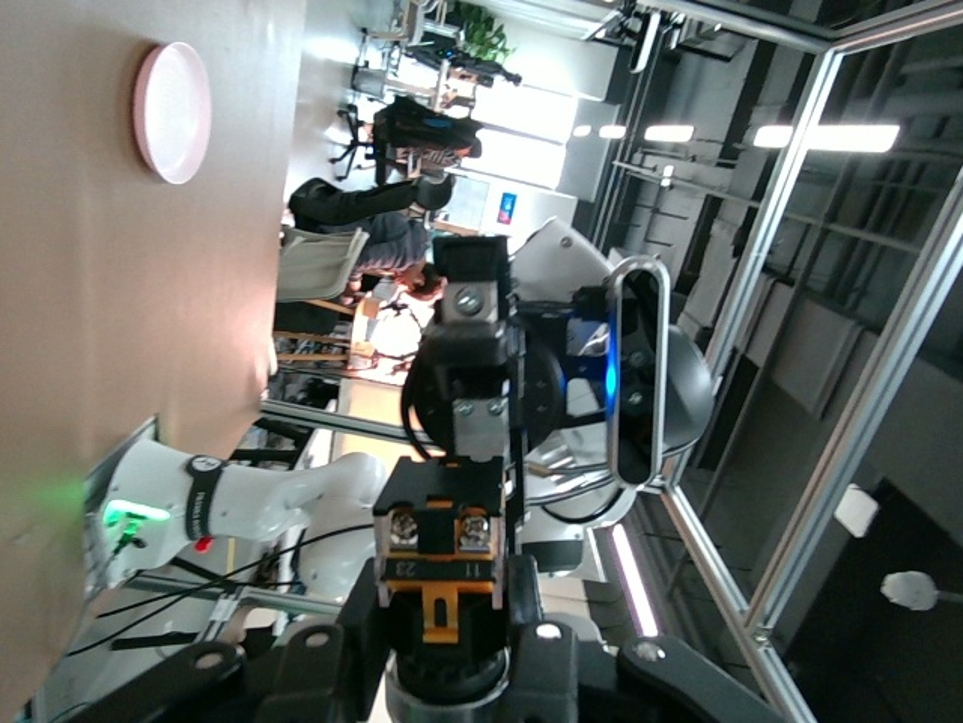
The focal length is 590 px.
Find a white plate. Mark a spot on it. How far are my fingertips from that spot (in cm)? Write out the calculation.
Where the fingertips would meet: pixel (449, 588), depth ≈ 16.4 cm
White plate: pixel (172, 91), depth ≈ 74.1 cm
Ahead = object depth − fingertip depth = 74.1 − 16.4 = 57.7 cm
Right of the fingertips ≈ -39.3 cm
Down from the fingertips ≈ -41.7 cm
Straight-line distance = √(ahead² + right² + down²) = √(57.7² + (-39.3)² + (-41.7)²) = 81.3 cm
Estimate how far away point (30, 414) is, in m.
0.609
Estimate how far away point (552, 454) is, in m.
0.313
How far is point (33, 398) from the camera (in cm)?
60.9
